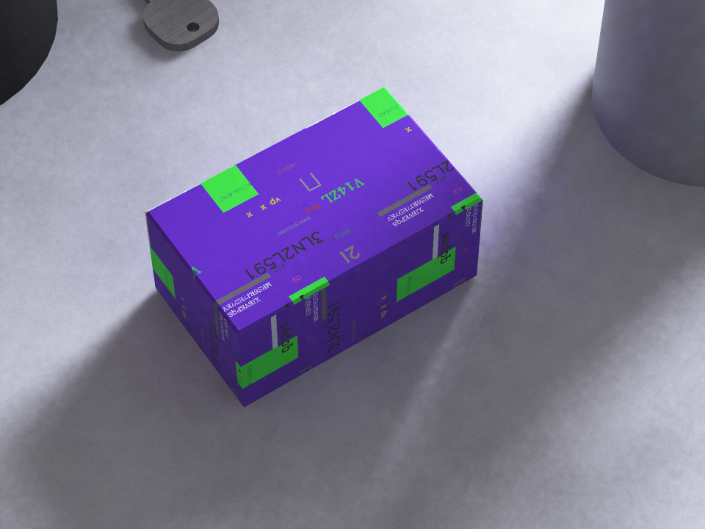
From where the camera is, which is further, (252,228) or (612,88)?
(612,88)

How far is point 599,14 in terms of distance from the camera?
68.0 cm

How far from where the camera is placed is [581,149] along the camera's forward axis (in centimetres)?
64.9

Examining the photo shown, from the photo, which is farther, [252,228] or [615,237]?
[615,237]

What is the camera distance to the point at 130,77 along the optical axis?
26.20 inches

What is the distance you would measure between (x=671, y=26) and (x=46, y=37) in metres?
0.200

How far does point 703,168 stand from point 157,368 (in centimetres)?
17.4

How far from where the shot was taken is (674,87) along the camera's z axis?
0.608 meters

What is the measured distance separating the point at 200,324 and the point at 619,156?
0.144 metres

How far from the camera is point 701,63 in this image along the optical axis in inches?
23.44

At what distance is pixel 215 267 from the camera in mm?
577

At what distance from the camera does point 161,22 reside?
2.210 feet

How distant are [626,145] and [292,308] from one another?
131mm

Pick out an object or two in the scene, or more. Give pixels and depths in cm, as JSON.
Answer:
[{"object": "box", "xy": [314, 244], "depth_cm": 58.1}]

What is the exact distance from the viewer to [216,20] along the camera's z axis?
2.211 ft

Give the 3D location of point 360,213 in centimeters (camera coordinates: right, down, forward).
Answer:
(0.2, -1.4, 58.7)

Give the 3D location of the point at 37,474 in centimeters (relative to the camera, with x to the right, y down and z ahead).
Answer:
(-8.7, 5.8, 58.6)
